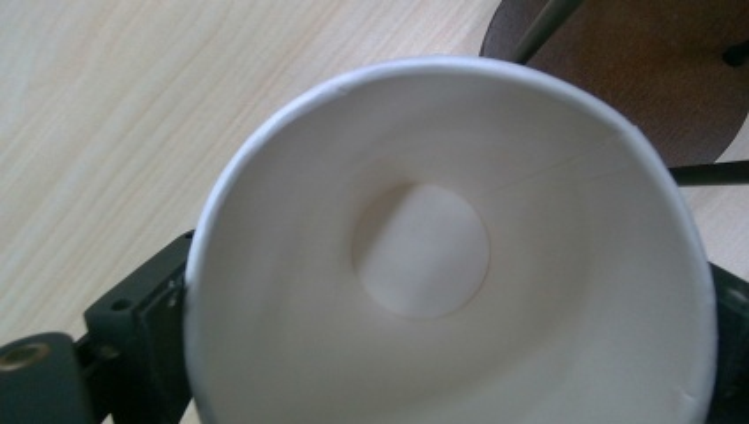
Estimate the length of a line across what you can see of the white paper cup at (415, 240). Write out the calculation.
Actual span ≈ 8.2 cm
Edges: (195, 240), (698, 240)
Span in pixels = 698 - 195 = 503 px
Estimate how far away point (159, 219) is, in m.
0.18
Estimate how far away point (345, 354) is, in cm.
10.8
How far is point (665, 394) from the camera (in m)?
0.06
